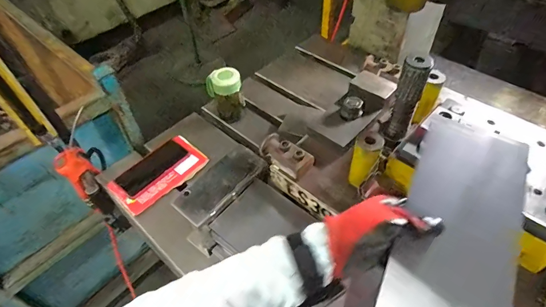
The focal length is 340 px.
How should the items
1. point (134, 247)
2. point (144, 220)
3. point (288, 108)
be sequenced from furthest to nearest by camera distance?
point (134, 247) → point (288, 108) → point (144, 220)

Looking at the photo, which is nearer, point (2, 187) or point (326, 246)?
point (326, 246)

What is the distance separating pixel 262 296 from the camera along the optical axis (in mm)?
326

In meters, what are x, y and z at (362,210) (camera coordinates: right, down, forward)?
(0.098, 0.062, 0.371)

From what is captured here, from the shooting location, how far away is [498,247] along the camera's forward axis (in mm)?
359

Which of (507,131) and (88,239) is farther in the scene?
(88,239)

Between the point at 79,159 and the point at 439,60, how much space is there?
1.25 meters

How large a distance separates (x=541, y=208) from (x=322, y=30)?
1009 millimetres

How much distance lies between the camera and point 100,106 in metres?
0.97

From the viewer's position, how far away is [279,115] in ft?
2.87

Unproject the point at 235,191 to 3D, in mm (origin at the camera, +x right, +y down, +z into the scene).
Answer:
(-64, 65, 579)

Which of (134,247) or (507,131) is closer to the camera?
(507,131)

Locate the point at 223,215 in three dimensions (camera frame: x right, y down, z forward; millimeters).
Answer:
(-84, 105, 577)

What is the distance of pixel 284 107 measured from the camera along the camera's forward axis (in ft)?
2.86

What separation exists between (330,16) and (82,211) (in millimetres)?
1111

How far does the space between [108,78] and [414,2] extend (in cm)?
86.6

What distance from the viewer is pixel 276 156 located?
0.59 metres

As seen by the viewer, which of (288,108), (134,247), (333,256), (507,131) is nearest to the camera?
(333,256)

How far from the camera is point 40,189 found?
3.282 ft

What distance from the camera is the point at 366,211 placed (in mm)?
369

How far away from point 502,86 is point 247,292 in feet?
4.21

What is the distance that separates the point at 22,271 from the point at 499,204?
4.299 ft

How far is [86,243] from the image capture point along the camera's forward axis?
1205 mm
